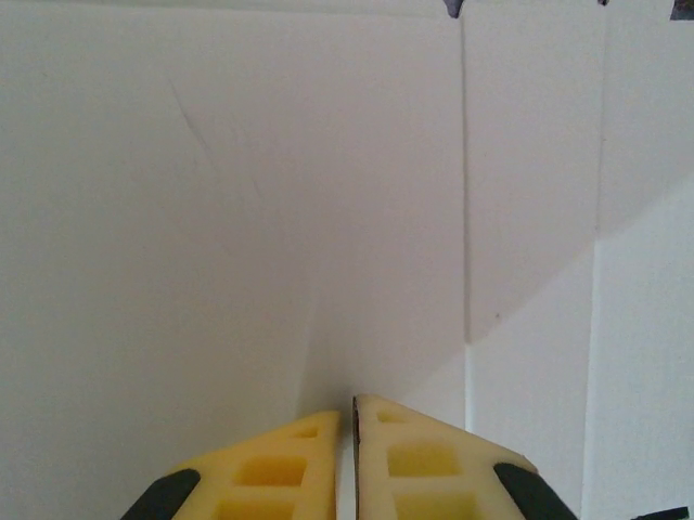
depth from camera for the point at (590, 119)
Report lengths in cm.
That's 10.3 cm.
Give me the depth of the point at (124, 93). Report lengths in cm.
Estimated at 7.4 cm.
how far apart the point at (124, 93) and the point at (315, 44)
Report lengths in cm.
I get 3.6 cm.
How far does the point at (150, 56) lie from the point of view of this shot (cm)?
I'd say 7.4 cm.
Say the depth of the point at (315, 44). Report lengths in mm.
Looks like 82 mm.
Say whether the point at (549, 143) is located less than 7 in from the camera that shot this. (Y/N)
Y.
